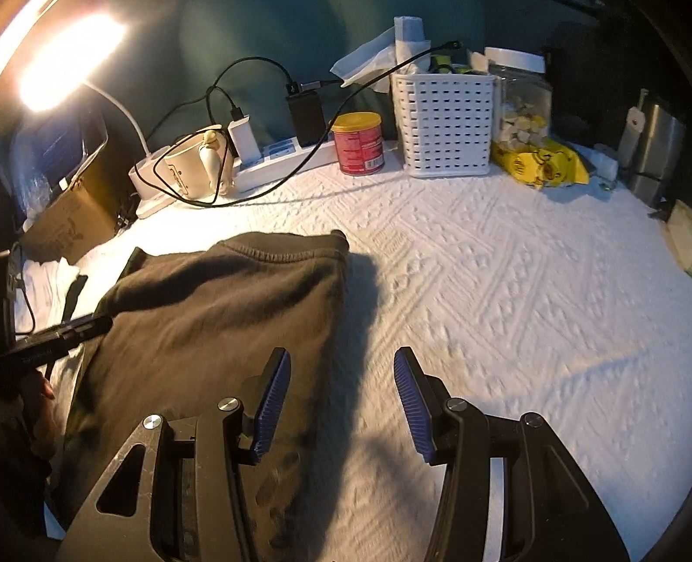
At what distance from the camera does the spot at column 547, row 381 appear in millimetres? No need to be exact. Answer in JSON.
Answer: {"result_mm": 119}
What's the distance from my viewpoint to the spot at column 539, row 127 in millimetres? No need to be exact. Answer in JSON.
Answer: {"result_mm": 189}
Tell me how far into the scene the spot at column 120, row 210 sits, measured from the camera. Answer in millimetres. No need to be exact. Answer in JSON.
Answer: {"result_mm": 330}
